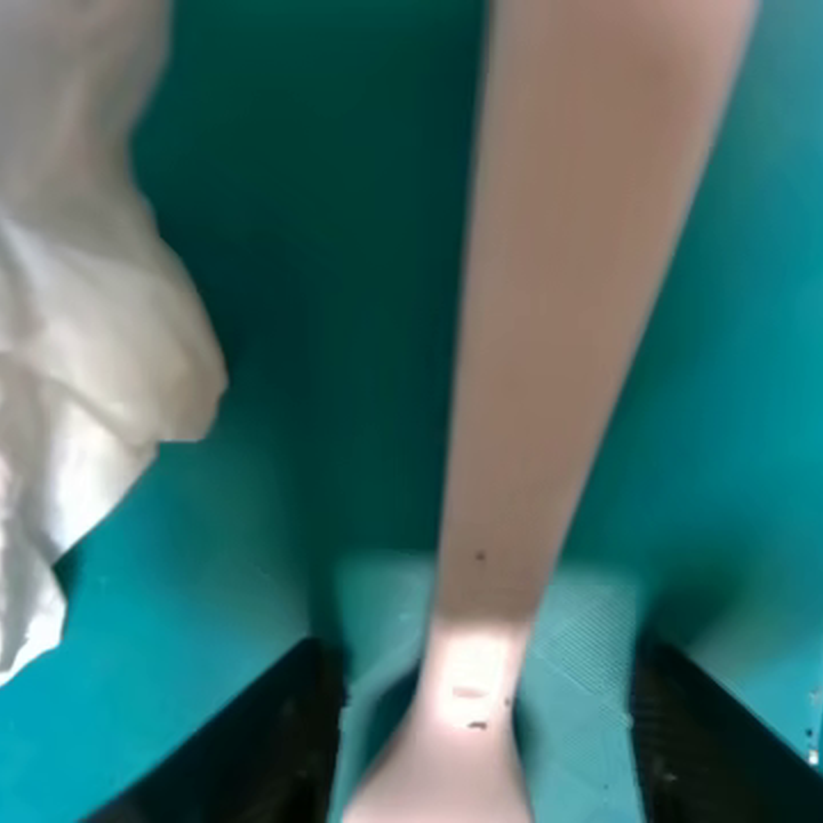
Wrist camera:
Input: Need to align with the white fork seen at (613, 69): what's my horizontal and vertical correction?
Output: 12 millimeters to the right, 71 millimeters up
